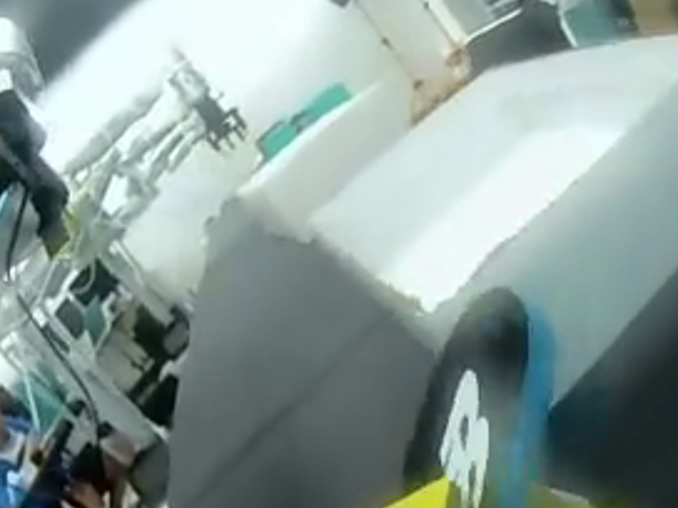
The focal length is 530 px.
Question: dist the spot at pixel (277, 148) to the spot at pixel (130, 382)? (Unit: centimeters) A rough figure will do.
Answer: 302 cm

Question: From this vantage point, how far off is the spot at pixel (183, 75)? (Unit: centimeters) A rough figure will do.
Answer: 150 cm

Question: Need depth of the spot at pixel (277, 148) from the camera. (Unit: centimeters) A rough figure will do.
Answer: 173 cm

Question: How far back from the lens is the spot at pixel (90, 344)? (Unit: centimeters) A rough figure will do.
Answer: 334 cm

Question: Give me the range from the camera to the spot at pixel (130, 382). (Unit: centimeters) A rough figure will do.
Answer: 397 cm

Question: checking depth order, the spot at pixel (220, 43) or the spot at pixel (614, 484) nearer the camera?
Answer: the spot at pixel (614, 484)

Question: Could you check if the spot at pixel (352, 315) is closer to the camera than 100 cm?
Answer: yes

